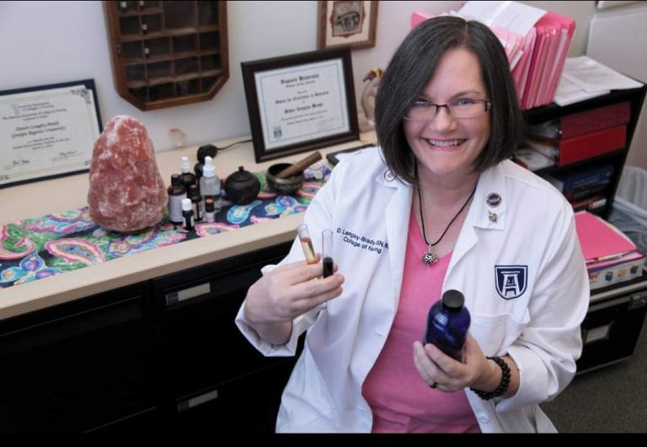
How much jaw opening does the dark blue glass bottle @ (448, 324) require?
7 cm
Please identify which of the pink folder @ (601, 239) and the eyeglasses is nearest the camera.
the eyeglasses
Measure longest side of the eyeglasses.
15 cm
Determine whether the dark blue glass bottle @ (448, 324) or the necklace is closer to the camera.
the dark blue glass bottle
